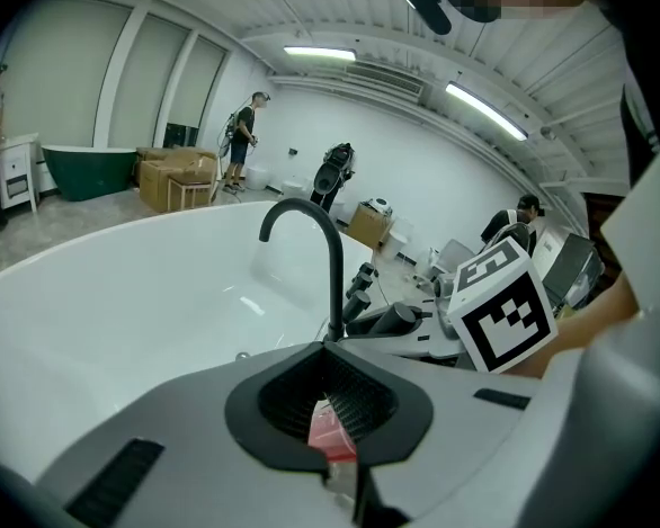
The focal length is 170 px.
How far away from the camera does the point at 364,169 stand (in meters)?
3.026

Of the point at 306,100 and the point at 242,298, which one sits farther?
the point at 306,100

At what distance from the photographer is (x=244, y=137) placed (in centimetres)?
235.1

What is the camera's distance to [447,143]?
2367 mm

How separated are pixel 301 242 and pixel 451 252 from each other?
7.125 ft

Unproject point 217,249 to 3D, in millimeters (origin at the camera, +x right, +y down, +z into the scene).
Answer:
(-551, -69, 739)

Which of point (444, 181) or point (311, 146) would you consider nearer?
point (444, 181)

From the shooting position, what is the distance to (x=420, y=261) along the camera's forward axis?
10.129 feet

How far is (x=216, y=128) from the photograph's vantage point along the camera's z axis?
233.6 cm

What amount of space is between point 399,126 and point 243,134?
2819 mm

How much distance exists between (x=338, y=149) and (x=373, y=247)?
5.407 feet

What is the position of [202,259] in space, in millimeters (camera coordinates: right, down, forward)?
(-584, -16, 663)

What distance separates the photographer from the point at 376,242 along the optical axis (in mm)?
2767

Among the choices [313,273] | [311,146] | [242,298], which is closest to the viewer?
[242,298]

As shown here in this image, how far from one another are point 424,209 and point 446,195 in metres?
0.517

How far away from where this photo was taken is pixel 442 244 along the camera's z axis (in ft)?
10.220

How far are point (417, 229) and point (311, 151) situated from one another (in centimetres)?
271.3

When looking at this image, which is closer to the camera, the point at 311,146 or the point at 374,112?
the point at 374,112

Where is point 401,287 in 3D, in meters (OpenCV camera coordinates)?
(1.030, 0.345, 2.366)

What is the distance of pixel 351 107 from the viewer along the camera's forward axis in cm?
258.2

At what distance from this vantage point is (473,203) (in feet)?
8.598

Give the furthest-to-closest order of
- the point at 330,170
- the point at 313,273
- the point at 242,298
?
the point at 330,170 → the point at 313,273 → the point at 242,298

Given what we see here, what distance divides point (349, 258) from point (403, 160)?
286.2cm
